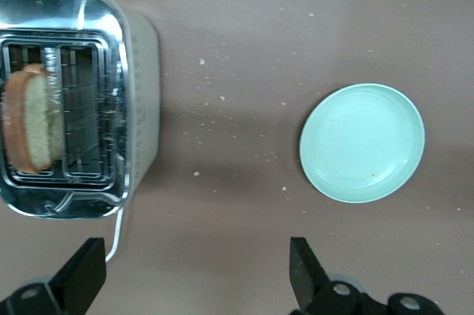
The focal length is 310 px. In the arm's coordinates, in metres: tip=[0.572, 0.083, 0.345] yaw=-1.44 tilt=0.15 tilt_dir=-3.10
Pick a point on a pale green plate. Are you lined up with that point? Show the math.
Pale green plate: at (363, 138)
Spot straight below the gripper: (214, 112)
Error right in the image ≈ 0.244 m
Error up in the image ≈ -0.045 m
Image right, in the arm's axes = (cos(yaw), sin(yaw)) = (cos(-1.44), sin(-1.44)) = (0.130, -0.991)
Image up, in the arm's axes = (-sin(yaw), cos(yaw)) = (0.991, 0.130)
Move = error right * image right + error up * image up = 0.244 * (0.130, -0.991) + (-0.045) * (0.991, 0.130) = (-0.013, -0.248) m
Goal = tip + move = (0.572, 0.083) + (-0.013, -0.248) = (0.559, -0.165) m
Length of the move = sqrt((-0.013)^2 + (-0.248)^2) = 0.248 m
Lined up (within 0.02 m)? 0.248 >= 0.02, so no
